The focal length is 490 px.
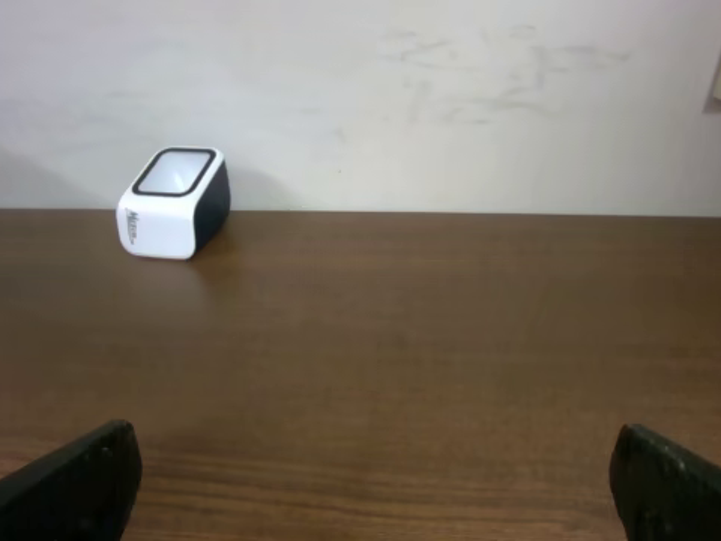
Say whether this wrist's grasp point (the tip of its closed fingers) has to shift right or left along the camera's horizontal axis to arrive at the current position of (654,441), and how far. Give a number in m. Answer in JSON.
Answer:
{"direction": "right", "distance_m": 0.048}

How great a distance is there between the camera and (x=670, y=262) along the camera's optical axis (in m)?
0.492

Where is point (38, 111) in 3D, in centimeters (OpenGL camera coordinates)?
(-39.7, 19.6, -60.5)

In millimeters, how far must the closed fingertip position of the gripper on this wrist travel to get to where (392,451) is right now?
217

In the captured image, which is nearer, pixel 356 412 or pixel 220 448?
pixel 220 448

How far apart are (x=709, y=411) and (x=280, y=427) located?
286 millimetres

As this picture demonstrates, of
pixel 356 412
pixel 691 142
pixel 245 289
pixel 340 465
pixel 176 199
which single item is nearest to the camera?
pixel 340 465

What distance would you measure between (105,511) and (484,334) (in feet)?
1.134

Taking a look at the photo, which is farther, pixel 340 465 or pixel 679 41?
pixel 679 41

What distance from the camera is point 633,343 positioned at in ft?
1.249

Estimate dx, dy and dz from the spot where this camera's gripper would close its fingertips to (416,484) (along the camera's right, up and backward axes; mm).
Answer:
(30, -88, -182)

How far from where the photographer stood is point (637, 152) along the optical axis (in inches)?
21.97

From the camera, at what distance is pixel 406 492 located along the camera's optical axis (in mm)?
273

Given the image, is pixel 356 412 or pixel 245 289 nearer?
pixel 356 412

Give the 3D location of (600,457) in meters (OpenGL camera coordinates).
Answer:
(0.144, -0.112, -0.288)

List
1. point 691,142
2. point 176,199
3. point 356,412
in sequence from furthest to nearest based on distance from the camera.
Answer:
point 691,142 → point 176,199 → point 356,412

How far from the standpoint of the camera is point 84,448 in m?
0.080

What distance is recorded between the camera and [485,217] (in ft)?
1.982

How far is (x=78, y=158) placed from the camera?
0.631m

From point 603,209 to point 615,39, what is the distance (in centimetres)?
19.6

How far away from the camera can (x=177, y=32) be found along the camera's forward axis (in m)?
0.543

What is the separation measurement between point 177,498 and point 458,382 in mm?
194

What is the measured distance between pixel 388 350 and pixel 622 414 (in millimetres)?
169

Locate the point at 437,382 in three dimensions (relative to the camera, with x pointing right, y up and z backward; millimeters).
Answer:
(56, -80, -350)

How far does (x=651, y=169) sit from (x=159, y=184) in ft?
1.844

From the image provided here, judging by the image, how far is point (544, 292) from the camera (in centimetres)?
45.1

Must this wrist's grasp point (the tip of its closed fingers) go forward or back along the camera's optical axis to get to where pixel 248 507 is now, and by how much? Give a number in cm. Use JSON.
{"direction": "forward", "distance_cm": 17.3}
